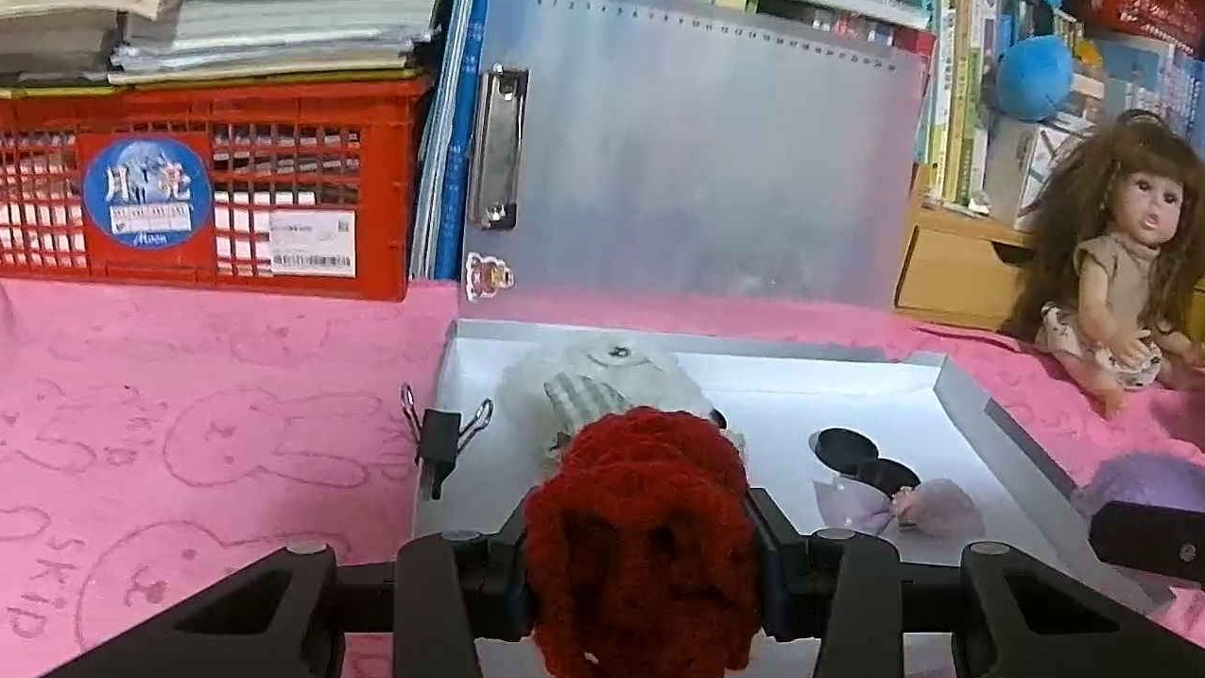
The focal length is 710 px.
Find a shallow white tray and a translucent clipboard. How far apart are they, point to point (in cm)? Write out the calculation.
Shallow white tray: at (967, 391), depth ≈ 39.2 cm
Translucent clipboard: at (693, 145), depth ≈ 45.5 cm
Gap in the image plane ≈ 22.6 cm
Depth gap = 45.5 − 39.2 = 6.3 cm
Distance = √(gap in the image plane² + depth gap²) = √(22.6² + 6.3²) = 23.5 cm
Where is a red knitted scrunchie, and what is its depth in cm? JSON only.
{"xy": [640, 542], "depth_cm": 11.1}
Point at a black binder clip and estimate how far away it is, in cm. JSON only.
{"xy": [441, 443], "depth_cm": 25.8}
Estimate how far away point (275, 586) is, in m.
0.081
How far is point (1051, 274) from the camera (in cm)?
53.4
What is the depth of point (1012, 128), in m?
0.550
